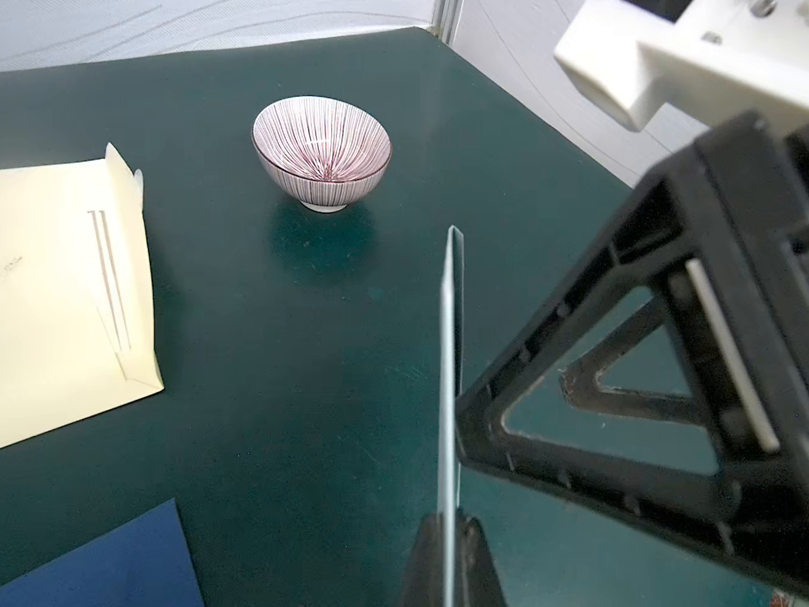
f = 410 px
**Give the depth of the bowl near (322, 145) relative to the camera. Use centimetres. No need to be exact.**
39 centimetres

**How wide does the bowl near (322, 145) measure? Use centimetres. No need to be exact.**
12 centimetres

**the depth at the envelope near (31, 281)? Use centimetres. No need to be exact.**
27 centimetres

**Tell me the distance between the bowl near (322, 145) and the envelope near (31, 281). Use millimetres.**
231 millimetres

